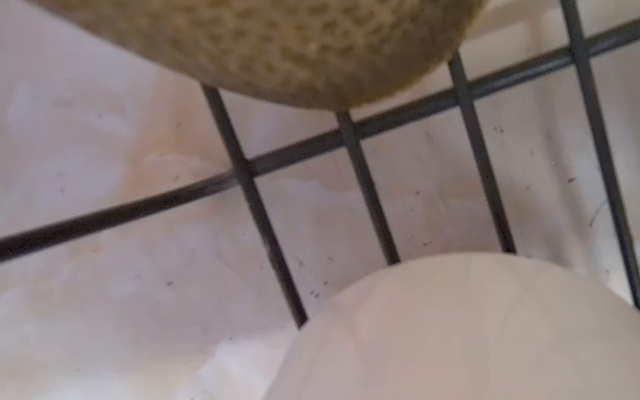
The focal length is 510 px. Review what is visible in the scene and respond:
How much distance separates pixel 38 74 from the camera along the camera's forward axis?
0.521 feet

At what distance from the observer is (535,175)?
0.118 meters

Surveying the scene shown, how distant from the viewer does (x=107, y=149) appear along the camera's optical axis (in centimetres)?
15.6

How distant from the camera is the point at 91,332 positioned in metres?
0.166

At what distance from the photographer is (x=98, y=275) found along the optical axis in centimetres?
16.3

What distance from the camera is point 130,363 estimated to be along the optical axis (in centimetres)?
16.4

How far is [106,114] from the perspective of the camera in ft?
0.507

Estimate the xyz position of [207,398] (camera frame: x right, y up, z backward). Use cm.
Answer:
(-3.0, -5.4, -15.8)

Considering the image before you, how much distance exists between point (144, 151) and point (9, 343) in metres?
0.069

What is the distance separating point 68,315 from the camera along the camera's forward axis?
0.168 m

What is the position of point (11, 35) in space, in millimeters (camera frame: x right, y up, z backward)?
(-72, 37, -160)

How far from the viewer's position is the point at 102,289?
0.163 meters

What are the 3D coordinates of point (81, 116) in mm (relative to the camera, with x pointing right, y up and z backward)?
(-57, 19, -157)
